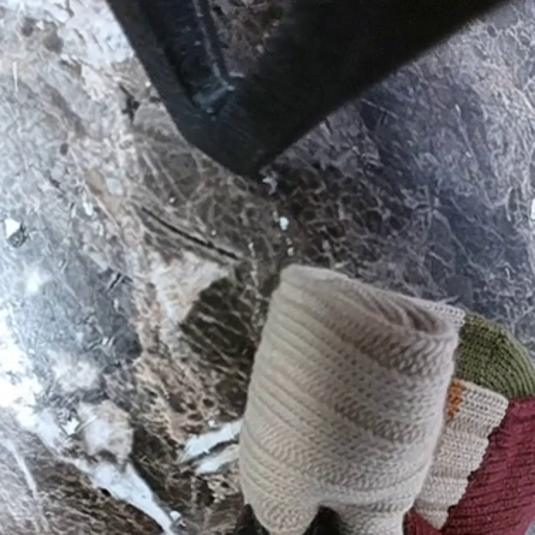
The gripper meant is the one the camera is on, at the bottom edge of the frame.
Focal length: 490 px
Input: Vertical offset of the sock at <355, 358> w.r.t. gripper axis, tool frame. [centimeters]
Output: up 4.4
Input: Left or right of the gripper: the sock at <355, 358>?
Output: right
